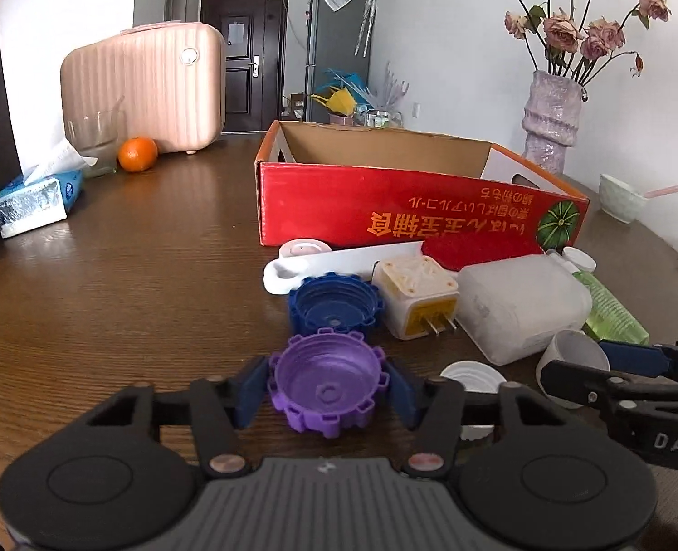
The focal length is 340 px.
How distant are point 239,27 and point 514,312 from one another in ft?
16.437

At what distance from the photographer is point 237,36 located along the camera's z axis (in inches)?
143.12

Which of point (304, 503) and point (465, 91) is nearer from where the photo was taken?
point (304, 503)

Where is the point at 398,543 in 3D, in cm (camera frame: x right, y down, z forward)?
(0.9, 4.0, 3.8)

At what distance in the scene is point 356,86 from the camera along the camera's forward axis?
2.342 meters

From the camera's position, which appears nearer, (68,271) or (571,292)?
(571,292)

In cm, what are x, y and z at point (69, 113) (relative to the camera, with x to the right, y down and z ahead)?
(-46.8, -28.9, 40.0)

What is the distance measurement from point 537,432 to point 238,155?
549 mm

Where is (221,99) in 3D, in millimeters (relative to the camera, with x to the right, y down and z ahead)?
(-203, -311, 514)

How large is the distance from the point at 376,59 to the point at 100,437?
309.9 cm

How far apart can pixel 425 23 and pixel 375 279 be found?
206.9cm

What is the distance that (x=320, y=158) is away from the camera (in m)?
0.460

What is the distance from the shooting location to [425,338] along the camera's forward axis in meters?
0.200

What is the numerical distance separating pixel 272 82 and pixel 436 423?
4952 mm

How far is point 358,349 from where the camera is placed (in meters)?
0.147

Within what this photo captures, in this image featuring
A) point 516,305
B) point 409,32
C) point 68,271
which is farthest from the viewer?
point 409,32

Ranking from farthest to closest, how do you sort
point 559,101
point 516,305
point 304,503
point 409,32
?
1. point 409,32
2. point 559,101
3. point 516,305
4. point 304,503

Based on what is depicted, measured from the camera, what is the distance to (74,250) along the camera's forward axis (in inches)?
9.86

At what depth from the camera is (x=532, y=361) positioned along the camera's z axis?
186 mm

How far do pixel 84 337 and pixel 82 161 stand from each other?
293 millimetres

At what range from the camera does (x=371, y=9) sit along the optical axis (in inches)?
92.33

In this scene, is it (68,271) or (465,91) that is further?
(465,91)

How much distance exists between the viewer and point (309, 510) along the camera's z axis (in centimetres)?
4.6
